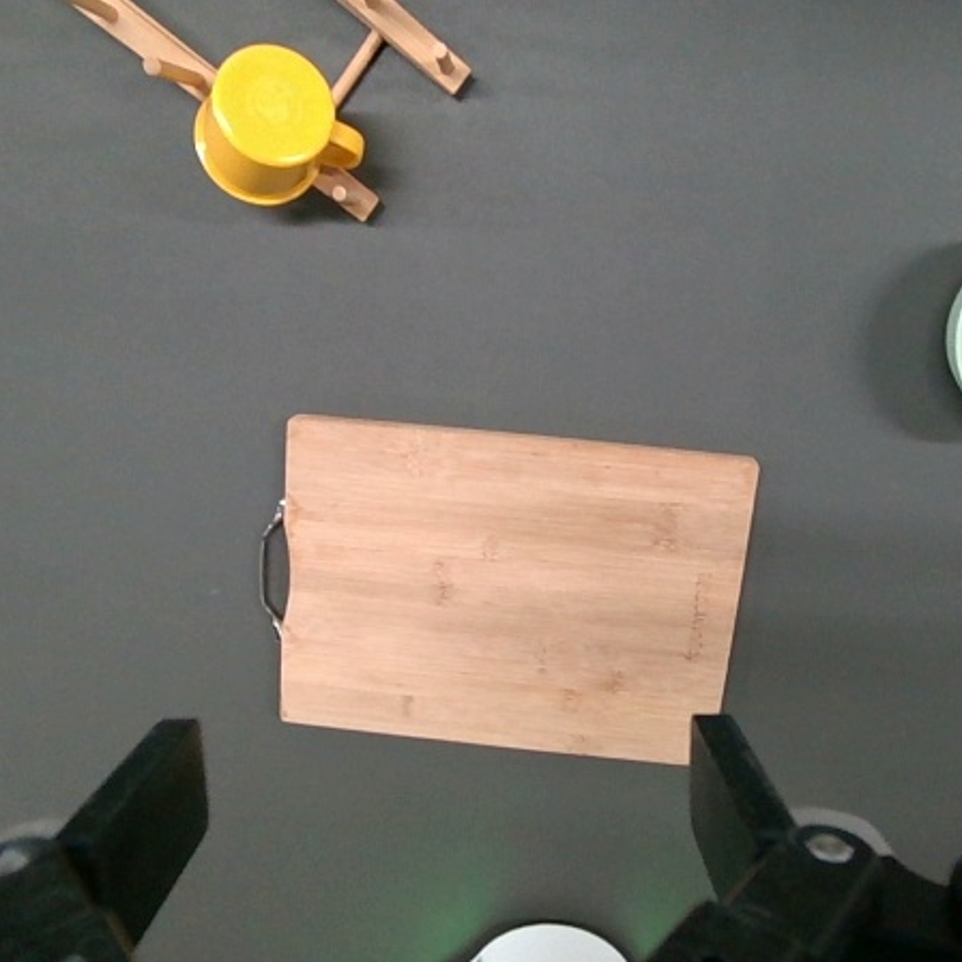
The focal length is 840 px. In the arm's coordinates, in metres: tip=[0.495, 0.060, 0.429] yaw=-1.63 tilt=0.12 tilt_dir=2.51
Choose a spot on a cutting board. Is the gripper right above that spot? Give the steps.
Cutting board: at (503, 587)
Going straight down, the gripper lands at: (528, 428)
Gap right in the image ~ -0.018 m
Gap up in the image ~ -0.114 m
Image right, in the arm's axes = (cos(yaw), sin(yaw)) = (cos(-1.63), sin(-1.63)) = (-0.059, -0.998)
Image up, in the arm's axes = (-sin(yaw), cos(yaw)) = (0.998, -0.059)
Move = gap right * image right + gap up * image up = -0.018 * (-0.059, -0.998) + (-0.114) * (0.998, -0.059) = (-0.113, 0.025) m
New position = tip + move = (0.495, 0.060) + (-0.113, 0.025) = (0.382, 0.085) m
Distance to move = sqrt((-0.113)**2 + 0.025**2) = 0.116 m
Lined up (within 0.02 m)? 0.116 >= 0.02, so no
